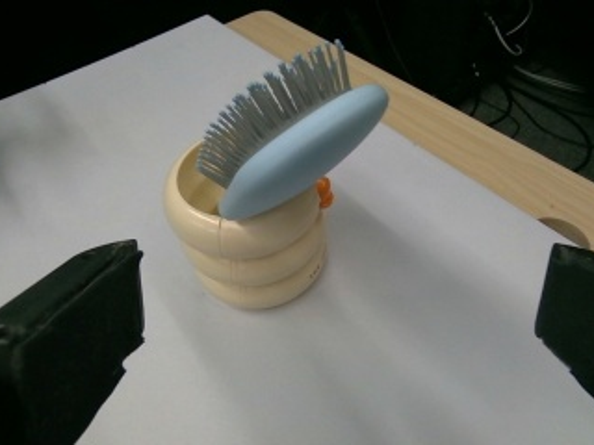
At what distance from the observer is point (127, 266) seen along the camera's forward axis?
79 millimetres

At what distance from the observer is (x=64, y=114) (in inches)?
18.89

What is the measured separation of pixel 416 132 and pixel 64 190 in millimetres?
369

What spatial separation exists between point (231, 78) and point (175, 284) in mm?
286

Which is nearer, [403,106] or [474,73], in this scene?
[403,106]

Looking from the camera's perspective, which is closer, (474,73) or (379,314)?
(379,314)

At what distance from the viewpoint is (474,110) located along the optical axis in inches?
58.74

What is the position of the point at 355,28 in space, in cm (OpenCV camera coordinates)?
(20.4, -67.5, 139.8)

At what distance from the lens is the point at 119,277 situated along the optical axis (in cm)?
7.7

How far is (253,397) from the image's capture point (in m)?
0.260

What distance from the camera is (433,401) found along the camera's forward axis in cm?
24.9

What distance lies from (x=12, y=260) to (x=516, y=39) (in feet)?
5.327

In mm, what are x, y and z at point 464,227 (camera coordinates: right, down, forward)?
(137, 4, 328)

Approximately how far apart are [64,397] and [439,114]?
1.516 ft

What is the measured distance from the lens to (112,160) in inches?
16.51

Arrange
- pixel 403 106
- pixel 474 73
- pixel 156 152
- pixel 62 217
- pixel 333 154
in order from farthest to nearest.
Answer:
pixel 474 73
pixel 403 106
pixel 156 152
pixel 62 217
pixel 333 154

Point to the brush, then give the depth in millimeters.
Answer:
(296, 147), 145 millimeters

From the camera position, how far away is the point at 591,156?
4.253ft
